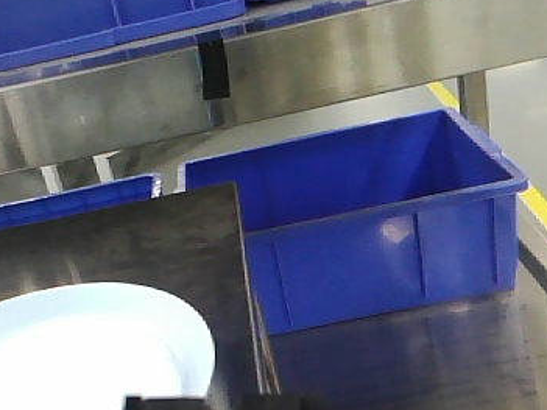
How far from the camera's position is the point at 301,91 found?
530 mm

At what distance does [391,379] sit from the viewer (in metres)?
1.002

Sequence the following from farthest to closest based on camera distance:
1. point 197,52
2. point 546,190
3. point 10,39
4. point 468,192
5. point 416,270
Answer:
1. point 546,190
2. point 416,270
3. point 468,192
4. point 10,39
5. point 197,52

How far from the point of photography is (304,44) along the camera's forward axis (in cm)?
51.7

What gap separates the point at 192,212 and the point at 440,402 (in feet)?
1.760

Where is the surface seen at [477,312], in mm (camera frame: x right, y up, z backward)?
(284, -151, -1103)

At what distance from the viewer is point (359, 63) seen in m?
0.524

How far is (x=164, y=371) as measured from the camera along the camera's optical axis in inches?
14.04

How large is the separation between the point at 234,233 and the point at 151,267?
0.058 m

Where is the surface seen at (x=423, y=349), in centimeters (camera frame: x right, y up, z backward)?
(19.9, -19.5, -105.0)

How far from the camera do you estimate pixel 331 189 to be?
1.287 m

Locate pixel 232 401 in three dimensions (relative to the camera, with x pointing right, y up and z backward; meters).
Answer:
(-0.018, -0.086, -0.334)

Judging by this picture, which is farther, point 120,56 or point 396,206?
point 396,206

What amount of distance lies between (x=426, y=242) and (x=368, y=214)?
98mm

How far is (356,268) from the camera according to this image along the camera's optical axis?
110.2 centimetres

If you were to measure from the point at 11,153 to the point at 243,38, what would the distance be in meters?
0.179

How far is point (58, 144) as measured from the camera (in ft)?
1.741

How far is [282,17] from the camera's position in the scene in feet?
1.752

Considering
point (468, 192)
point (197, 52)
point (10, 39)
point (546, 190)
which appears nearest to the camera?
point (197, 52)

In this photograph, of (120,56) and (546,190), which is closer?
(120,56)

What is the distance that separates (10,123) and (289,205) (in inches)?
31.32

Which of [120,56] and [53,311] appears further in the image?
[120,56]

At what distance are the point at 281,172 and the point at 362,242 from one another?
0.242 metres
